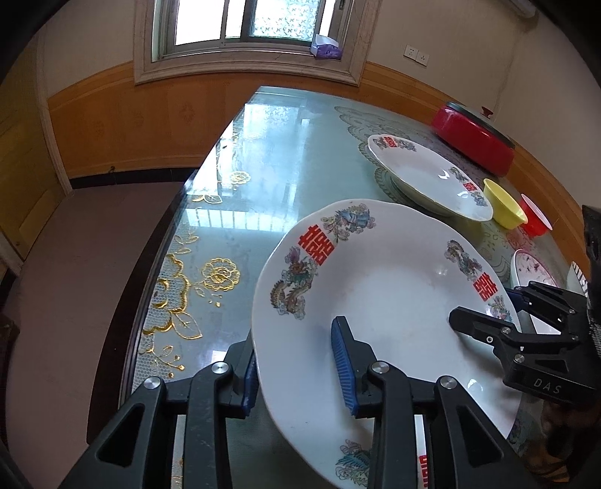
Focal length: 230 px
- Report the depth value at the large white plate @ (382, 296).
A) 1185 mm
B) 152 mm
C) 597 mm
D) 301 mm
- B
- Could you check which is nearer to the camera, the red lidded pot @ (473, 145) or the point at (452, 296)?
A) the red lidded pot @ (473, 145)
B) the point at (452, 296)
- B
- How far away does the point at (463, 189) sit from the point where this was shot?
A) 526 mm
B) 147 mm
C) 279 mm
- C
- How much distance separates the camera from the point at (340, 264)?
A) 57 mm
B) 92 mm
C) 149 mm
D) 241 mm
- C
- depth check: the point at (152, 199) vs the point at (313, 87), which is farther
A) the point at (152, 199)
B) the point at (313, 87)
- A
